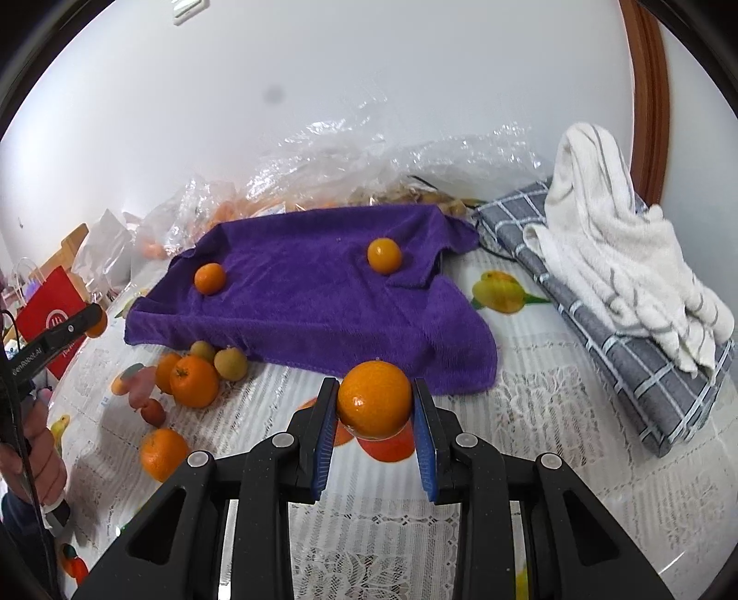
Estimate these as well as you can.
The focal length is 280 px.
1. Tell me how far it is between the white towel at pixel (605, 267) and the round orange at pixel (375, 392). Answer in inches. Round it. Tell me briefly.
Roughly 8 inches in a straight line.
2. Let me know the depth of the round orange at pixel (375, 392). Answer in inches. Round it. Tell me briefly.
Estimated at 4 inches.
3. Width across the round orange at pixel (375, 392), please. Answer in inches. Round it. Tell me briefly.
1 inch or so.
4. Distance of the purple towel at pixel (303, 301) from the lens, in inches? Round it. Tell me briefly.
Its depth is about 10 inches.
5. Say the depth of the white towel at pixel (605, 267). Answer in inches. Round it. Tell me briefly.
That's 7 inches.
